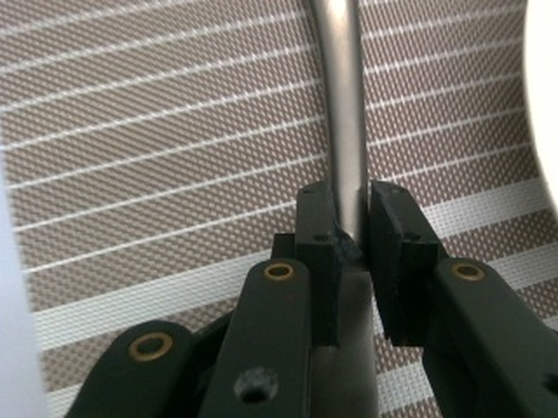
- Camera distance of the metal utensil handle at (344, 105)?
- approximately 4.0 in
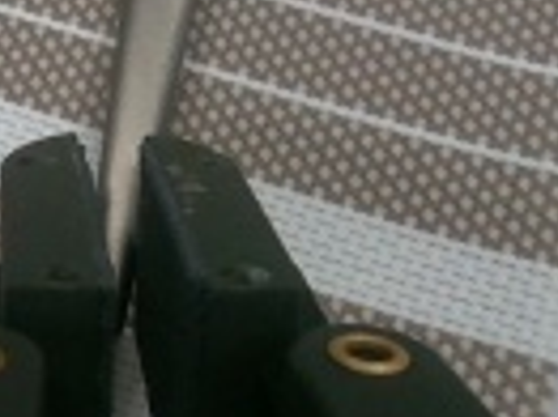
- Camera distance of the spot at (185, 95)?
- approximately 4.6 in
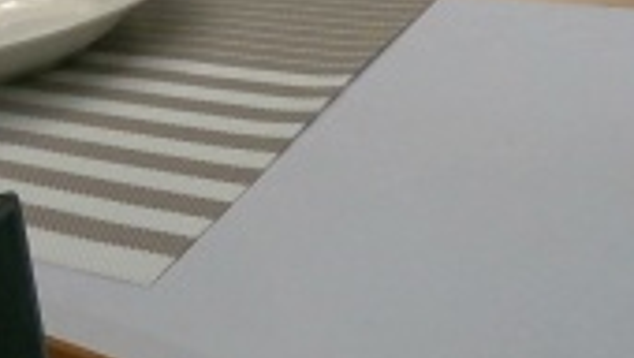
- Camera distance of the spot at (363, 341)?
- approximately 8.8 in
